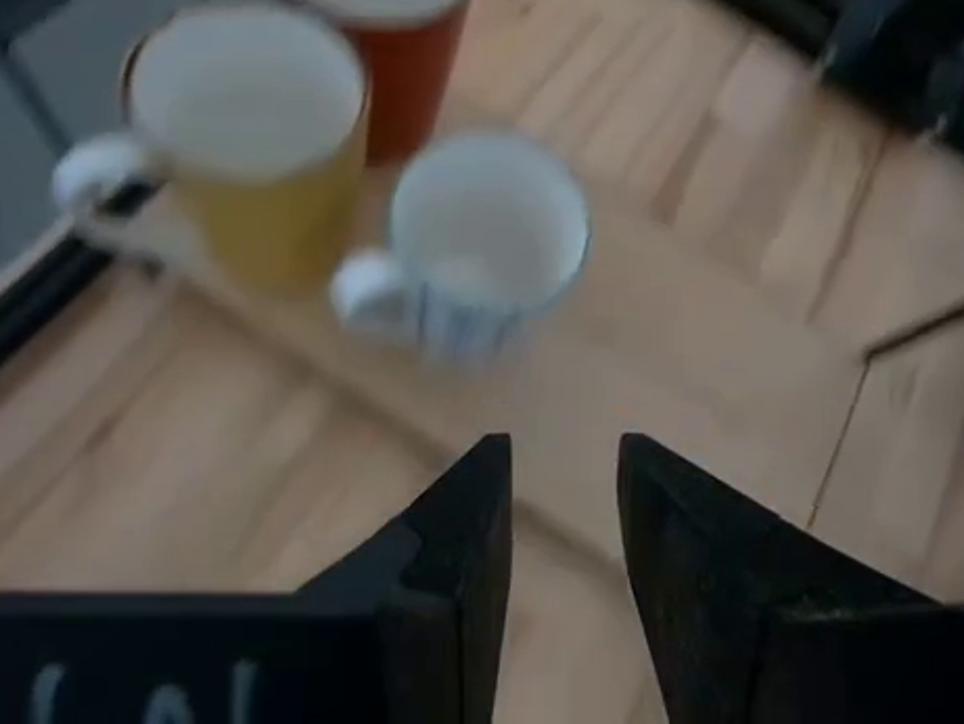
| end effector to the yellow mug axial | 0.194m |
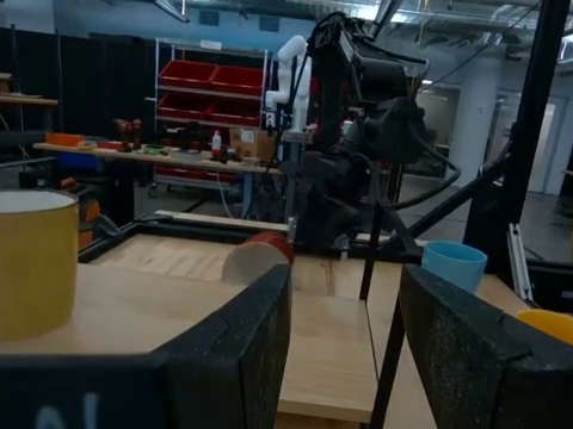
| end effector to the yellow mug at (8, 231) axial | 0.183m |
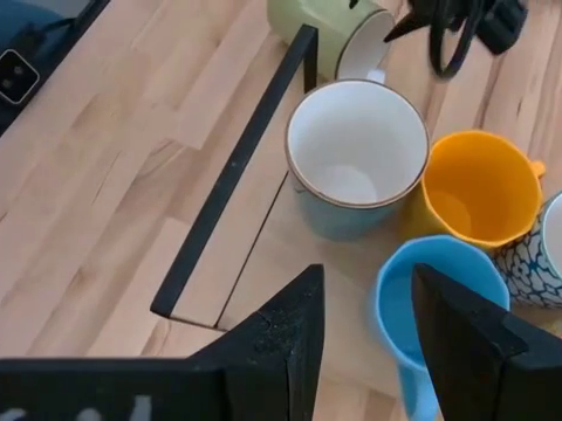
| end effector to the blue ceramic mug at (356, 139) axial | 0.184m |
